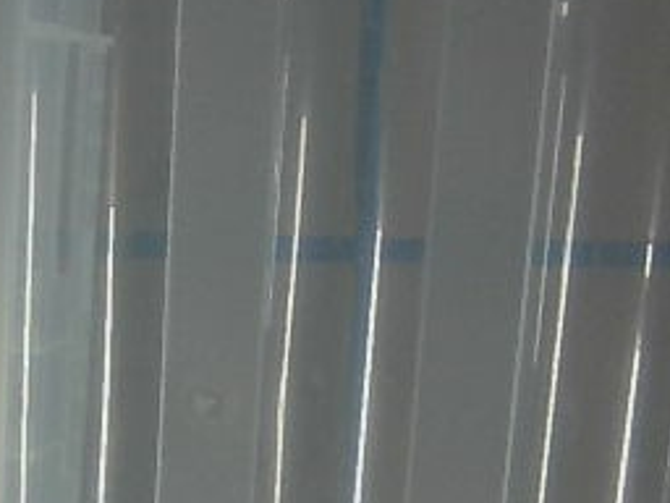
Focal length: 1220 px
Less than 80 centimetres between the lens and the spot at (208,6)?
Yes.
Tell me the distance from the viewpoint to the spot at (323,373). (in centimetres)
47 centimetres.
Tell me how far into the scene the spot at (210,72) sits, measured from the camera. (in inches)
18 inches.
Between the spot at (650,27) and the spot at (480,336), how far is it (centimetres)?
13 centimetres.
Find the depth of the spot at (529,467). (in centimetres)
48 centimetres.
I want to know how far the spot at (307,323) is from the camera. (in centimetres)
47 centimetres.
